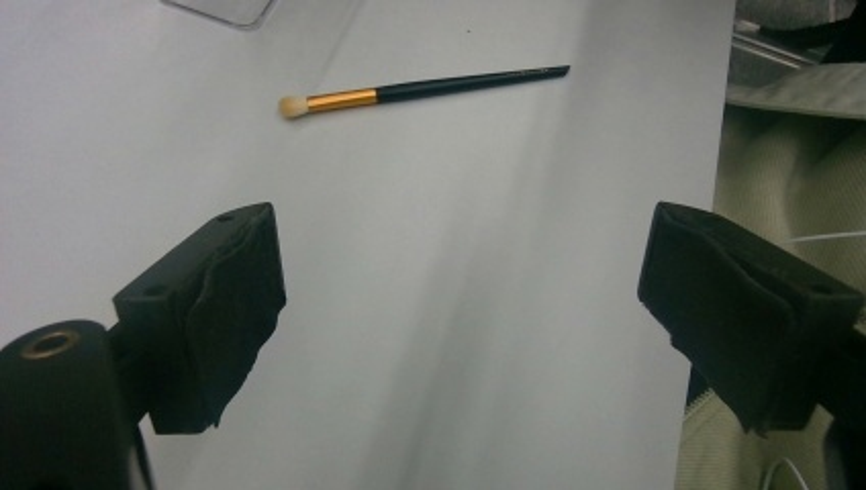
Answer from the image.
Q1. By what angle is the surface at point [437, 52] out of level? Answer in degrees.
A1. About 0 degrees

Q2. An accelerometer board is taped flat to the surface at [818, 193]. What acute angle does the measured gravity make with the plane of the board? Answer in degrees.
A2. About 11 degrees

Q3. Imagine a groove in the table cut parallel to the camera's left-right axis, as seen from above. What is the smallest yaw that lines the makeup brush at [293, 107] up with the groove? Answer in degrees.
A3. About 14 degrees

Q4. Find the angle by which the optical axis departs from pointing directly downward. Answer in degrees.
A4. About 20 degrees

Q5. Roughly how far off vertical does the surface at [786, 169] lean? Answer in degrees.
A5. About 77 degrees

